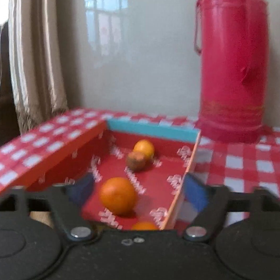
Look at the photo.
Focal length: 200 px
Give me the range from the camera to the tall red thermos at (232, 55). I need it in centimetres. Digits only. 29.3
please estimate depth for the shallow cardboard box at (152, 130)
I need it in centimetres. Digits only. 32.0
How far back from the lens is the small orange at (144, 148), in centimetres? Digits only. 30.3
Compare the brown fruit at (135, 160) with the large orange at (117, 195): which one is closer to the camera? large orange
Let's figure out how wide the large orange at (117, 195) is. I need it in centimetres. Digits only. 4.6
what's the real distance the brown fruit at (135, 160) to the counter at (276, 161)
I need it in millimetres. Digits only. 247
